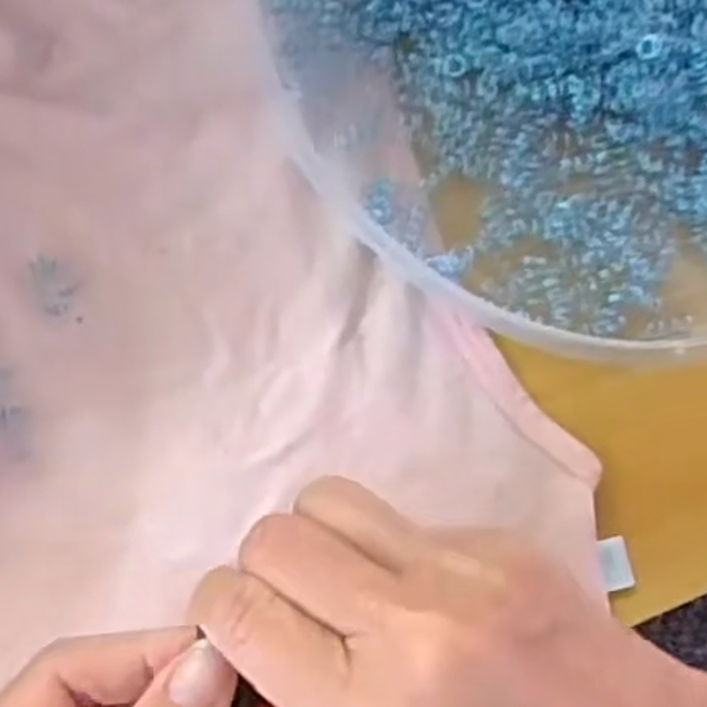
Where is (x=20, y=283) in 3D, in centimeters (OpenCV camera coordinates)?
(-10.2, -2.1, 29.3)

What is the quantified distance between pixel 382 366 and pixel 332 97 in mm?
90

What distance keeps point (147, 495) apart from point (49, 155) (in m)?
0.114

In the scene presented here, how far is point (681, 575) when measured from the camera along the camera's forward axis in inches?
12.05

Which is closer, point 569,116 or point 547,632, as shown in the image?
point 547,632

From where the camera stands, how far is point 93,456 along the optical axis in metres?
0.283

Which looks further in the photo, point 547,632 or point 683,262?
point 683,262

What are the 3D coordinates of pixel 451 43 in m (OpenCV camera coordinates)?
(0.031, -0.099, 0.326)

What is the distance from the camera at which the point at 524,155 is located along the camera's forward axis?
1.058ft

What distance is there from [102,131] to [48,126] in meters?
0.017

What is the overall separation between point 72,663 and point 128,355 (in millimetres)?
102

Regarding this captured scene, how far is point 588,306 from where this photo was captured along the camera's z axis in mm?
311

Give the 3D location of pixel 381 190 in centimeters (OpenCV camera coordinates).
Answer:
(0.8, -5.0, 31.0)

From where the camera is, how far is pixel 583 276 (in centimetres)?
31.5

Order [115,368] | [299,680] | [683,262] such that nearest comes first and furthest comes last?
[299,680] < [115,368] < [683,262]

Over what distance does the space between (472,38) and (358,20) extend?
3.7 centimetres

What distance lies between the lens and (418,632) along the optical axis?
0.623 feet

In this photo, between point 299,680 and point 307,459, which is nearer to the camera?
point 299,680

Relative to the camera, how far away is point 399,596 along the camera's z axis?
19.9 cm

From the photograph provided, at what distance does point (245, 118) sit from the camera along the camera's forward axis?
0.320 metres

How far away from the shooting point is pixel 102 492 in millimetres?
281

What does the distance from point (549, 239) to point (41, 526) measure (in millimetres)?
181

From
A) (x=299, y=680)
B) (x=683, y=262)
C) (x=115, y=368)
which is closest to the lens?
(x=299, y=680)
